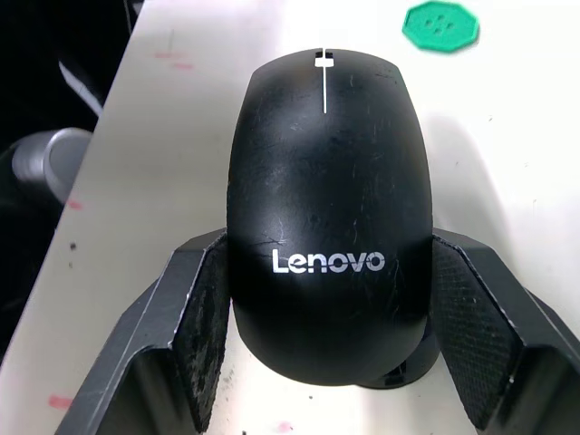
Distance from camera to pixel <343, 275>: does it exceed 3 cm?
yes
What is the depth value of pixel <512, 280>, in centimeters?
~6.4 cm
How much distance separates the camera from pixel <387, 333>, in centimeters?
~8.2 cm
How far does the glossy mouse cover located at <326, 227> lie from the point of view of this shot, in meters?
~0.081 m
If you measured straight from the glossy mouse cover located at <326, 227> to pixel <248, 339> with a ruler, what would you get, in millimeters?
~36 mm
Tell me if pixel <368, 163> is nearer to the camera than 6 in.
yes
